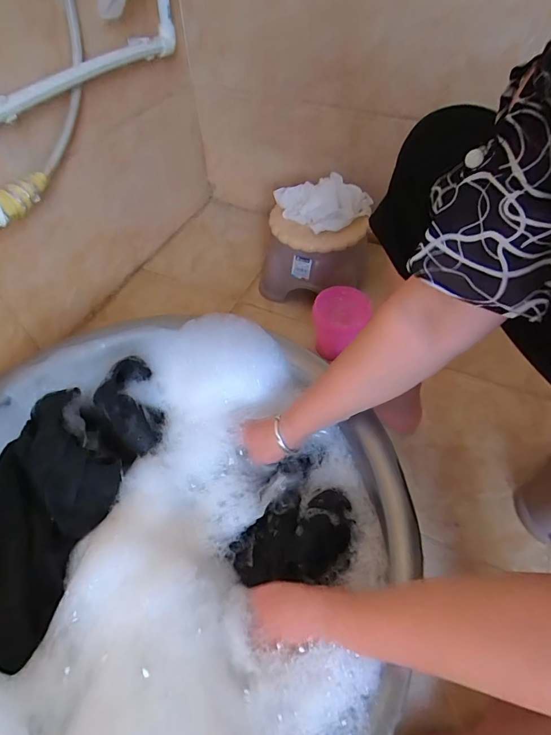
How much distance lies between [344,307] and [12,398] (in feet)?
1.733

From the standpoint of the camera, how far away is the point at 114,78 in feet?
2.231

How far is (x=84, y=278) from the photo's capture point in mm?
788

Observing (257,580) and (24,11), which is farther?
(24,11)

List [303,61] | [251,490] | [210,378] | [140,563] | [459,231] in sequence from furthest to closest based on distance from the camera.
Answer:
1. [303,61]
2. [210,378]
3. [251,490]
4. [140,563]
5. [459,231]

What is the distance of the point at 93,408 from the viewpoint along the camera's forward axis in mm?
516

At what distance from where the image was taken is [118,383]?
1.660 ft

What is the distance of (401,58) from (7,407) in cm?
81.4

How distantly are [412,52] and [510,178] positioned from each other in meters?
0.579

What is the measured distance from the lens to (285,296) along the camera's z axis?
0.828m

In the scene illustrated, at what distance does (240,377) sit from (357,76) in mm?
637

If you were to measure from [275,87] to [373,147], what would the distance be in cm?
26.4

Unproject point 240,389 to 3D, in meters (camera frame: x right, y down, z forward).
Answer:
(-0.046, 0.029, 0.524)

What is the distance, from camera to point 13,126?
54.4 cm

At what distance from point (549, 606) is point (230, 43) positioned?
1094 millimetres

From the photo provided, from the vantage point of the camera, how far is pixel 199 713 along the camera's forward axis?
11.74 inches

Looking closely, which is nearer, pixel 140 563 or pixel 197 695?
pixel 197 695

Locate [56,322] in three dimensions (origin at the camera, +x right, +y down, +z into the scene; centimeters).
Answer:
(-42.0, -8.6, 76.0)

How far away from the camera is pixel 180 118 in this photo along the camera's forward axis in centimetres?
88.5

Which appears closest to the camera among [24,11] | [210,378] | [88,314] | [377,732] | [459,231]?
[459,231]

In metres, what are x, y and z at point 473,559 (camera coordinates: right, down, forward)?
(0.258, 0.249, 0.516)

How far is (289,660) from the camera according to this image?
322 mm

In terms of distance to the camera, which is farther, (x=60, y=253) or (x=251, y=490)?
(x=60, y=253)
